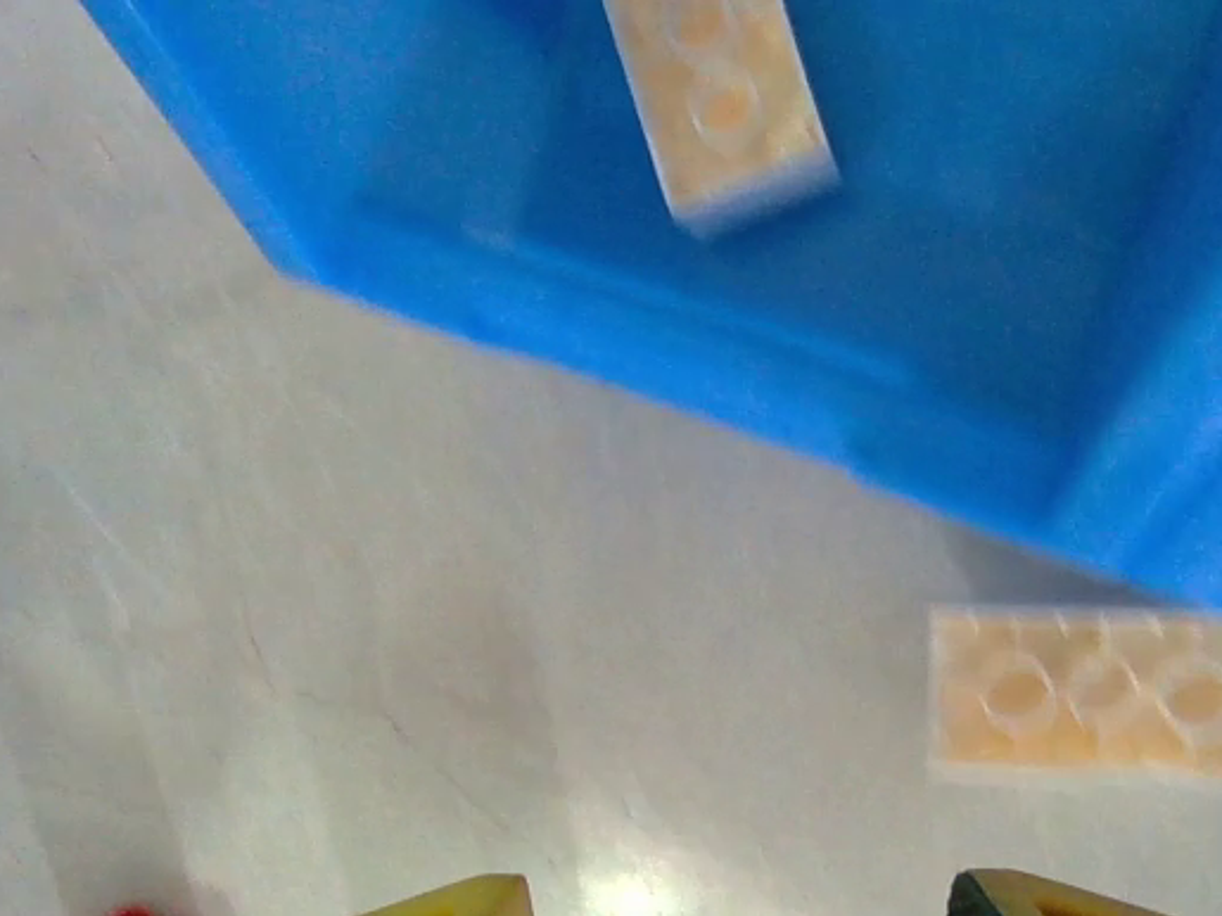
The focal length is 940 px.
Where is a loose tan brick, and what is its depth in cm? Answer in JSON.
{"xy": [1114, 696], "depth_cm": 17.2}
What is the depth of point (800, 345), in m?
0.196
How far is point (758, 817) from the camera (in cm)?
21.6
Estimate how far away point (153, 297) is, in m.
0.241
